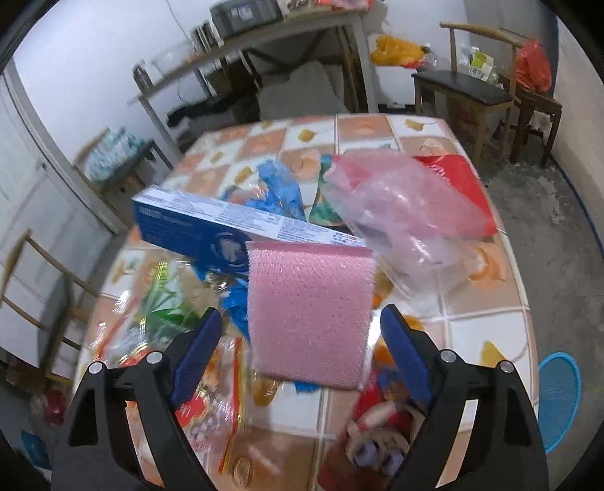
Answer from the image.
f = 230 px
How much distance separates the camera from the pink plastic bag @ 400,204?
179 mm
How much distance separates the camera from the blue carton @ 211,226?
165 mm
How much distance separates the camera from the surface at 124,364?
129 mm
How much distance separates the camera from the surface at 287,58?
1321 mm
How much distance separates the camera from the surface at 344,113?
1245 mm
